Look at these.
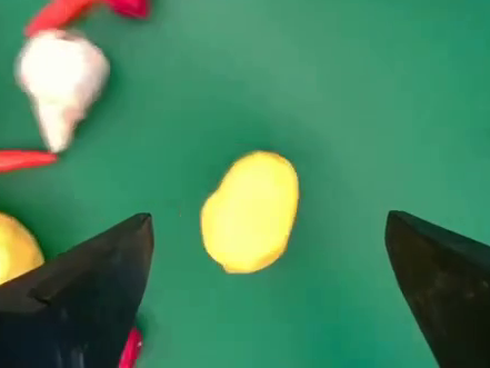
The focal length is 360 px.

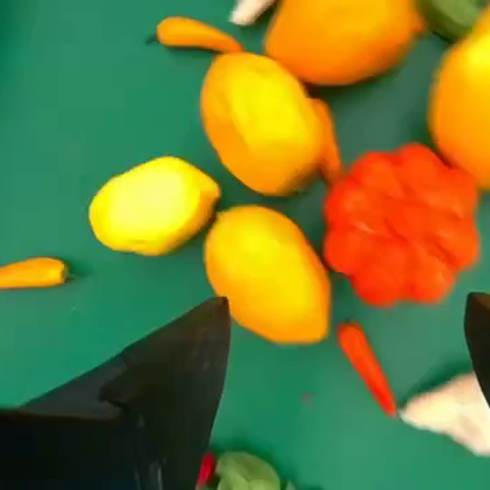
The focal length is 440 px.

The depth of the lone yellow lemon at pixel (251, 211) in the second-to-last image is 19 cm.
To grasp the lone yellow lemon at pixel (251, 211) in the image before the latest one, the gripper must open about 5 cm.
